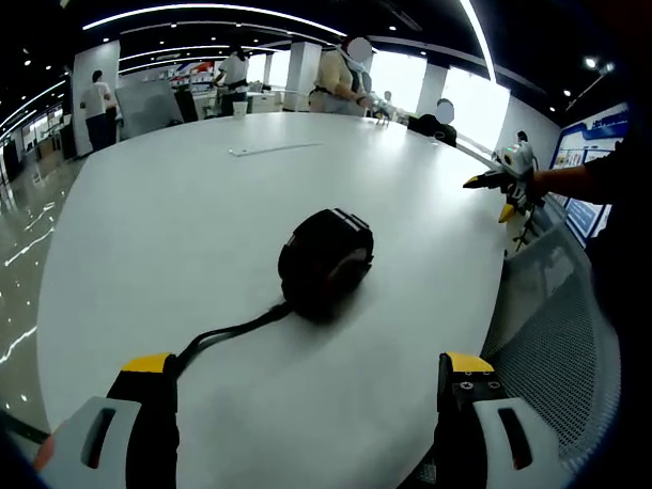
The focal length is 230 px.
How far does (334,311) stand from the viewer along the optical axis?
217mm

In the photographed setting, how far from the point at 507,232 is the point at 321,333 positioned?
62.0 centimetres

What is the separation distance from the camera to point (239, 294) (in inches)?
8.22

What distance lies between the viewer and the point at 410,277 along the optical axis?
278 mm

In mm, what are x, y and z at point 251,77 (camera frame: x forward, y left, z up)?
(4762, 1961, 4659)

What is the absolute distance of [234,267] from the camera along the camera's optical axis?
234 mm

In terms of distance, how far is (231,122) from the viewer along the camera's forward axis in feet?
2.733

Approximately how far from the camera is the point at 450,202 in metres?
0.528

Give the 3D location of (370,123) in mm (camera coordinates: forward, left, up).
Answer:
(1370, -309, 827)

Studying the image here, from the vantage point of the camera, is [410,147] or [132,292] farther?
[410,147]

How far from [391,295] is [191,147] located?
631 millimetres

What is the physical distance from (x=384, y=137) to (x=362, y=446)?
1174 millimetres

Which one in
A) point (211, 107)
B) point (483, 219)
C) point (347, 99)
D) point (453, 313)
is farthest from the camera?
point (211, 107)

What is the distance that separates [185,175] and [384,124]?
4.941 feet

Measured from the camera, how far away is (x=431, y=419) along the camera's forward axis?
0.141 metres

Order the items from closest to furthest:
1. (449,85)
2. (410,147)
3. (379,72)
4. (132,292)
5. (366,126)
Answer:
(132,292) < (410,147) < (366,126) < (449,85) < (379,72)

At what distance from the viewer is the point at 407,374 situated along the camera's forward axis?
176 millimetres

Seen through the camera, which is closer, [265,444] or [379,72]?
[265,444]

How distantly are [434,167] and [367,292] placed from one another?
76.4 cm

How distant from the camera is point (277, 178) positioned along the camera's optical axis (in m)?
0.423

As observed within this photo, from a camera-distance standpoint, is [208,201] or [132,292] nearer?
[132,292]

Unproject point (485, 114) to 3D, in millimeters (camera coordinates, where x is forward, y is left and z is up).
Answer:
(3038, -3127, 2547)

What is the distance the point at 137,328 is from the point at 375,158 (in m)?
0.711
